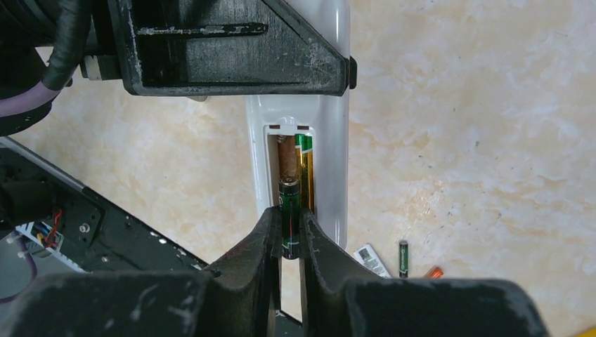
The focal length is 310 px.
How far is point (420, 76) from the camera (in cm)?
33.0
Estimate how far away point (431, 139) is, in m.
0.34
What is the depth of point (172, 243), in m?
0.42
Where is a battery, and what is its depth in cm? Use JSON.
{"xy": [288, 182], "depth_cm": 13.8}
